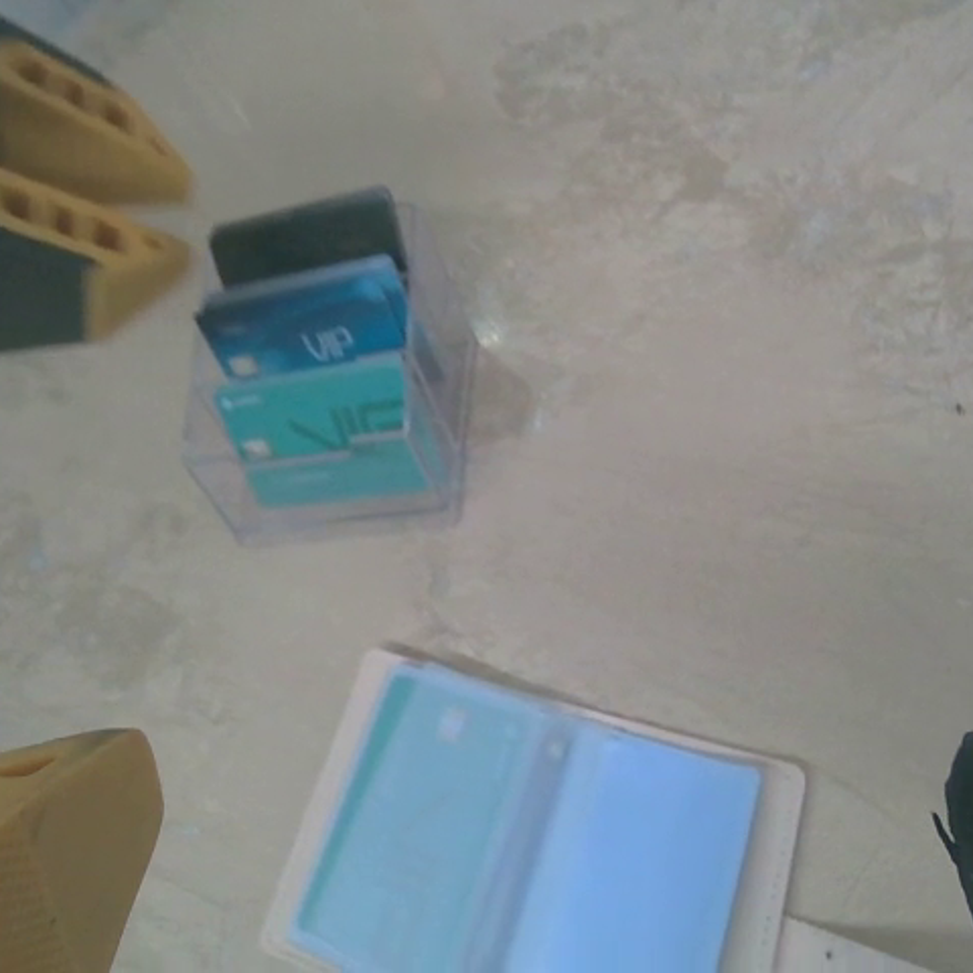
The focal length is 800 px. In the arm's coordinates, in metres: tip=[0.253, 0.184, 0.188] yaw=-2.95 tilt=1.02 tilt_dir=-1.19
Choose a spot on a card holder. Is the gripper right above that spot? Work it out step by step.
Card holder: pixel (335, 436)
Going straight down, the gripper lands at: (729, 873)
Gap right in the image ~ -0.137 m
Gap up in the image ~ 0.159 m
Image right, in the arm's axes = (cos(yaw), sin(yaw)) = (cos(-2.95), sin(-2.95)) = (-0.982, -0.190)
Image up, in the arm's axes = (-sin(yaw), cos(yaw)) = (0.190, -0.982)
Move = gap right * image right + gap up * image up = -0.137 * (-0.982, -0.190) + 0.159 * (0.190, -0.982) = (0.165, -0.130) m
New position = tip + move = (0.253, 0.184) + (0.165, -0.130) = (0.418, 0.054) m
Length of the move = sqrt(0.165**2 + (-0.130)**2) = 0.210 m
Lined up (within 0.02 m)? 0.210 >= 0.02, so no
